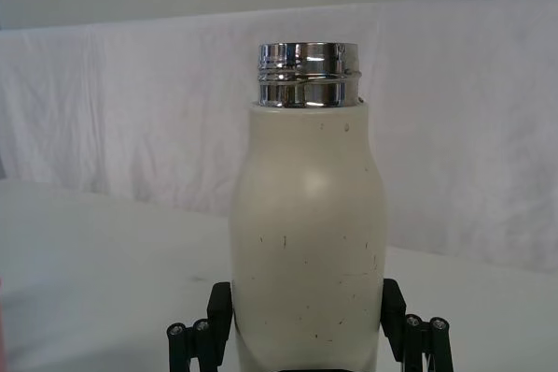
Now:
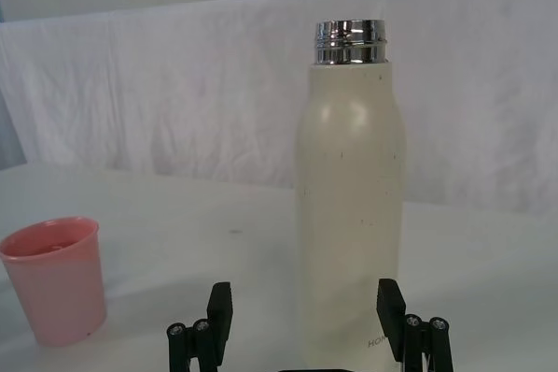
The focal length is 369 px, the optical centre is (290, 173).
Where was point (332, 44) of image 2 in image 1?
[280, 77]
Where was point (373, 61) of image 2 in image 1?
[339, 103]
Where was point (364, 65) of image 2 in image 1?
[324, 111]
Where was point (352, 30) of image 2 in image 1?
[308, 57]
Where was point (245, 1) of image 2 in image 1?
[234, 18]
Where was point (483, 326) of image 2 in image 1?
out of view
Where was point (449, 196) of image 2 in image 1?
[452, 245]
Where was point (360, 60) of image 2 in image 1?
[320, 102]
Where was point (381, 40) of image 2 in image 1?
[350, 73]
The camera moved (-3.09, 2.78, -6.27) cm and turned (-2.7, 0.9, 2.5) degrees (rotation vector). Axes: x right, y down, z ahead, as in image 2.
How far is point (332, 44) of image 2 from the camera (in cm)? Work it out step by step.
In image 1: (280, 77)
Lens distortion: small
Corrected for the turn = (280, 77) rotated by (2.7, -0.9, -2.5) degrees = (269, 59)
Disparity in x = 269 - 332 = -63 px
Pixels from centre = 269 - 290 = -21 px
Depth = (focal length * move right - pixels from centre * move ahead) / disparity = (369 * (-3.09) - (-21) * (-6.27)) / (-63) = (-1140.21 - 131.67) / (-63) = -1271.88 / (-63) = 20.2 cm
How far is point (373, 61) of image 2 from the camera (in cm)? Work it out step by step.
In image 1: (339, 103)
Lens distortion: small
Corrected for the turn = (339, 103) rotated by (2.7, -0.9, -2.5) degrees = (330, 83)
Disparity in x = 330 - 373 = -43 px
Pixels from centre = 330 - 290 = 40 px
Depth = (focal length * move right - pixels from centre * move ahead) / disparity = (369 * (-3.09) - 40 * (-6.27)) / (-43) = (-1140.21 - (-250.8)) / (-43) = -889.41 / (-43) = 20.7 cm
